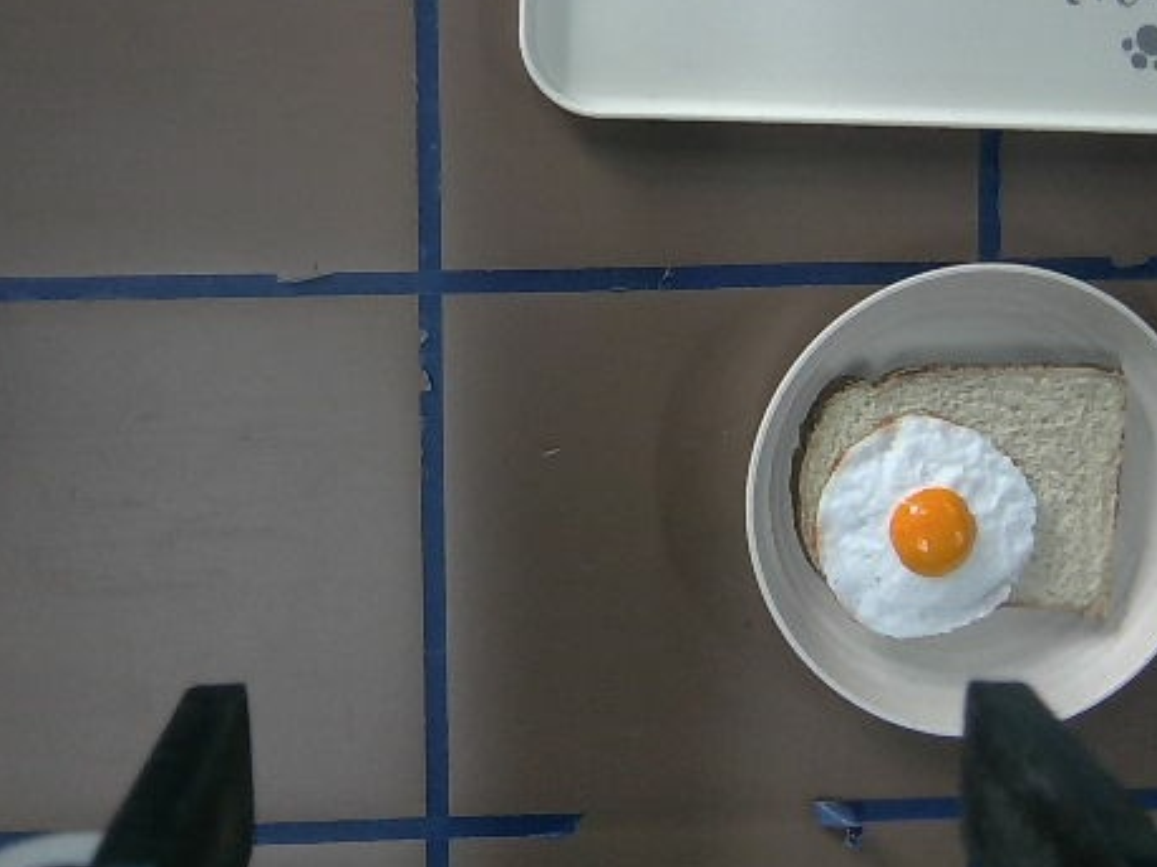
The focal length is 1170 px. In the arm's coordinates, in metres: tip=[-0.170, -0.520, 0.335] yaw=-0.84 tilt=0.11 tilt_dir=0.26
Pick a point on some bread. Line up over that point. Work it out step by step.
Bread: at (1057, 417)
Where the gripper would land: (503, 414)
Gap right in the image ≈ 0.232 m
Gap up in the image ≈ -0.005 m
Image right, in the arm's axes = (cos(yaw), sin(yaw)) = (cos(-0.84), sin(-0.84)) = (0.667, -0.745)
Image up, in the arm's axes = (-sin(yaw), cos(yaw)) = (0.745, 0.667)
Move = gap right * image right + gap up * image up = 0.232 * (0.667, -0.745) + (-0.005) * (0.745, 0.667) = (0.151, -0.176) m
Goal = tip + move = (-0.170, -0.520) + (0.151, -0.176) = (-0.019, -0.696) m
Distance to move = sqrt(0.151^2 + (-0.176)^2) = 0.232 m
Already lined up (within 0.02 m)? 0.232 >= 0.02, so no
